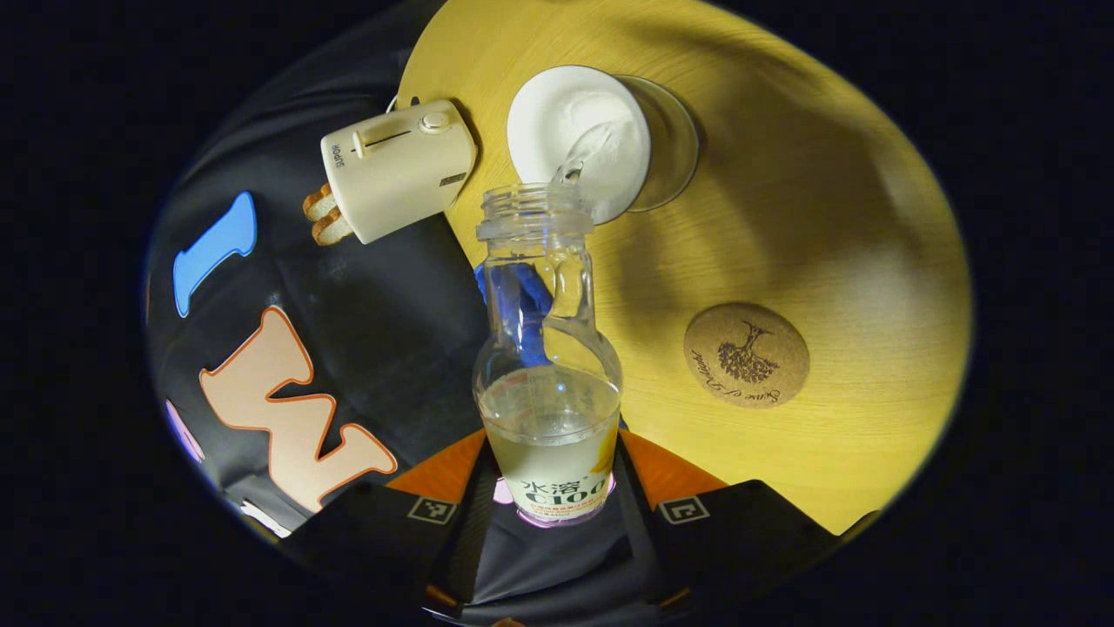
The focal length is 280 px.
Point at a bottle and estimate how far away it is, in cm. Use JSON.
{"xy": [546, 377], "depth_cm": 8.8}
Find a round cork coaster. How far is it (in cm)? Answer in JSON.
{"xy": [744, 345], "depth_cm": 14.6}
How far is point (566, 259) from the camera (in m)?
0.09
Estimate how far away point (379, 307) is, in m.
0.39
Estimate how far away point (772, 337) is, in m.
0.12
